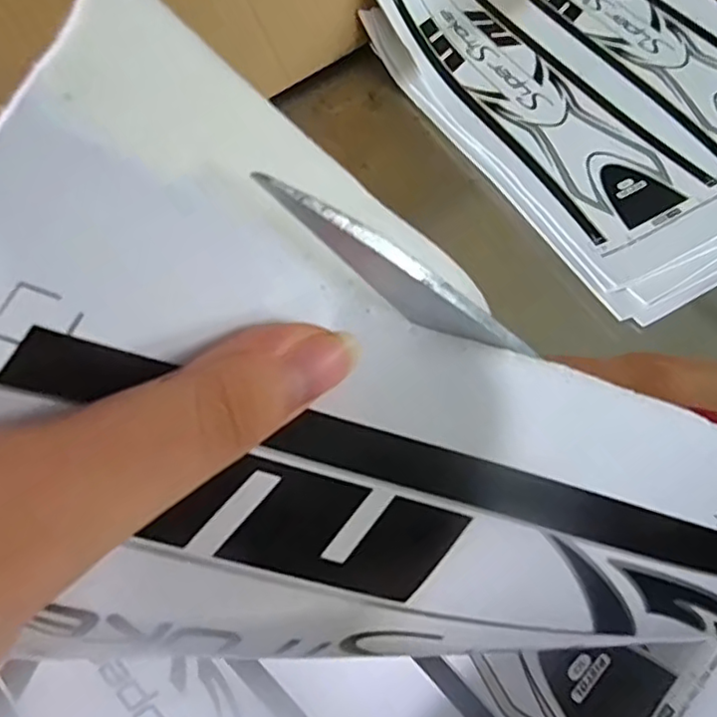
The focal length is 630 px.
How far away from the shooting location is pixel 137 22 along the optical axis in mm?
78

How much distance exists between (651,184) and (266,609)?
0.36 m

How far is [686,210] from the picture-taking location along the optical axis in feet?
1.16

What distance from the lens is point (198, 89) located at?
0.287ft

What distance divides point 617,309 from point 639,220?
2.60 inches

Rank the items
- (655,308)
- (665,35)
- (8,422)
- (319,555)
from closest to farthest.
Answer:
(8,422), (319,555), (655,308), (665,35)

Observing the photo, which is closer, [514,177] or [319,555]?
[319,555]

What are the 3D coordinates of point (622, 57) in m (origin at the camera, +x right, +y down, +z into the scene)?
(0.194, -0.222, 0.429)

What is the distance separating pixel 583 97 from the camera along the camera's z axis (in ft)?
1.35

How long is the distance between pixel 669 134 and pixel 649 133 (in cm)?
1.3

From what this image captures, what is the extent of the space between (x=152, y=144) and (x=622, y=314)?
299 mm

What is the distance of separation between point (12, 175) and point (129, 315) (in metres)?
0.02

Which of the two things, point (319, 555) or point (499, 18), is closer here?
point (319, 555)

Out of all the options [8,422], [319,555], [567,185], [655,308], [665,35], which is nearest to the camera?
[8,422]

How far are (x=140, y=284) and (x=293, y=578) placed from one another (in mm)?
53

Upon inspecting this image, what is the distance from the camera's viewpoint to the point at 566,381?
0.12 m

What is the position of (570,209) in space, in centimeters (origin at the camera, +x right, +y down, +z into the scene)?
(13.0, -9.1, 36.6)

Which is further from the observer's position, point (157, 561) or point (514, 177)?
point (514, 177)

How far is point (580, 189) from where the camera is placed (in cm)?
37.4

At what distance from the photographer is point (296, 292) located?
0.11 meters

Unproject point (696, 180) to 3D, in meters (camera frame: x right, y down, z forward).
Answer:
(0.211, -0.111, 0.363)

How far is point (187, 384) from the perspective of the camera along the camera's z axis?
0.308 ft

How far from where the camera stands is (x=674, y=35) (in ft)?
1.42
